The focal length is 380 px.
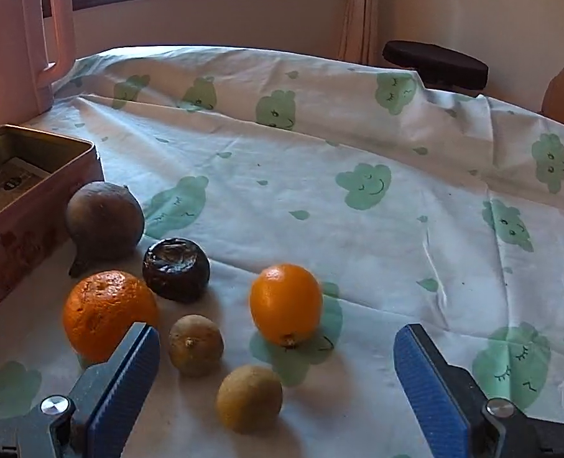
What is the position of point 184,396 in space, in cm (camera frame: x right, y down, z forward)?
(-4.3, 7.5, 15.5)

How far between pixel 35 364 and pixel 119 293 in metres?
0.07

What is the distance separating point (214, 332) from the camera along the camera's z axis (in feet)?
0.54

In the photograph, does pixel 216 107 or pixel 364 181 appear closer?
pixel 364 181

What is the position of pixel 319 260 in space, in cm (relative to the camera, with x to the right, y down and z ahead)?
(2.3, 1.9, 23.2)

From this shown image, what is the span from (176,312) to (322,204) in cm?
13.8

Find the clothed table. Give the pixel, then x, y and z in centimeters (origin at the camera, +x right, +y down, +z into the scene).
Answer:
(395, 145), at (10.7, -7.9, 34.5)

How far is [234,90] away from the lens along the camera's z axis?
1.280 ft

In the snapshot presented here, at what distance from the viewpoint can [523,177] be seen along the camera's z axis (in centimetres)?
31.0

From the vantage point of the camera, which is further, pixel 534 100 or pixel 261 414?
pixel 534 100

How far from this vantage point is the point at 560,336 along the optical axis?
182mm

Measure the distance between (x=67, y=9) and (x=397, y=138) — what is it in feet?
1.33

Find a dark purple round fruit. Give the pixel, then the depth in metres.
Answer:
(105, 221), 0.197 metres

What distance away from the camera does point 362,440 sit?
0.14 metres

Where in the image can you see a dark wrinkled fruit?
(176, 266)

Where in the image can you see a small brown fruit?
(248, 398)

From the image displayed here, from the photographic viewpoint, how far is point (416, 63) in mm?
1751

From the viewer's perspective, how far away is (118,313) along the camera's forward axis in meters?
0.15

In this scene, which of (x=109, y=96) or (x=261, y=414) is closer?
(x=261, y=414)

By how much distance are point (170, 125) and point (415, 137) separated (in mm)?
243

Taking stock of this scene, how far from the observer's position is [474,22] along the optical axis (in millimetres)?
1901
